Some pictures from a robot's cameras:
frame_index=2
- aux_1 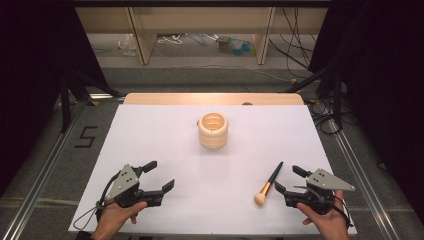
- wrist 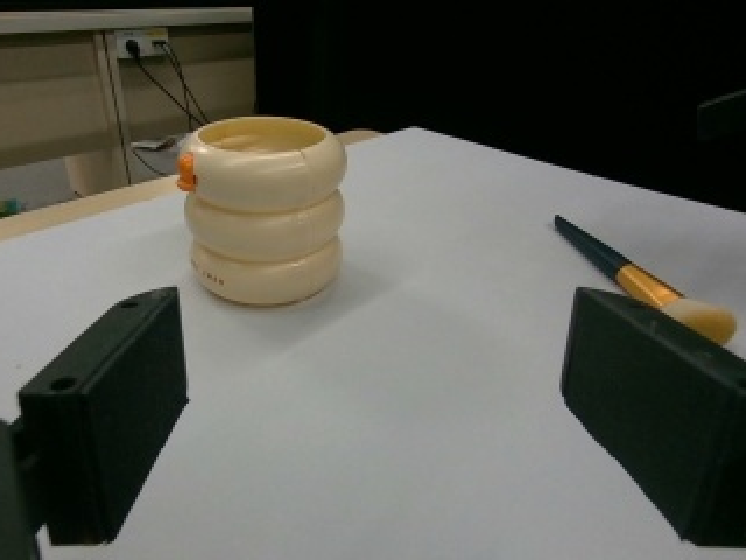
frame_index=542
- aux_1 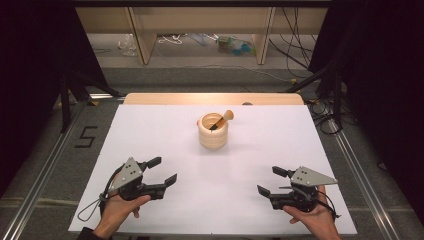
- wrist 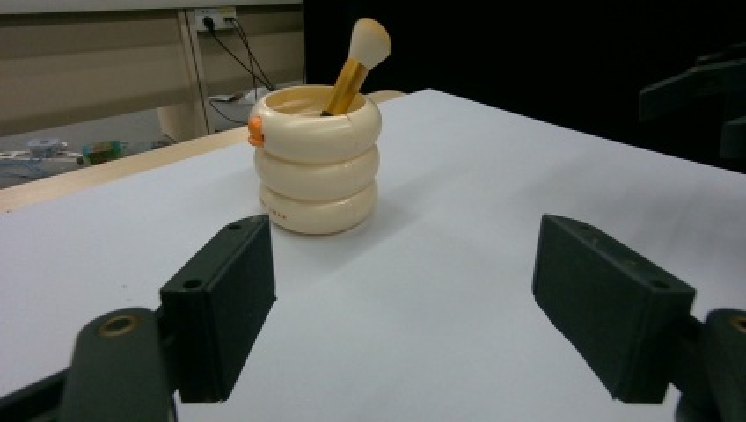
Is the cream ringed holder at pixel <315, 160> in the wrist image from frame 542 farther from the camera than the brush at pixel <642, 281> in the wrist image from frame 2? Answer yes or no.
no
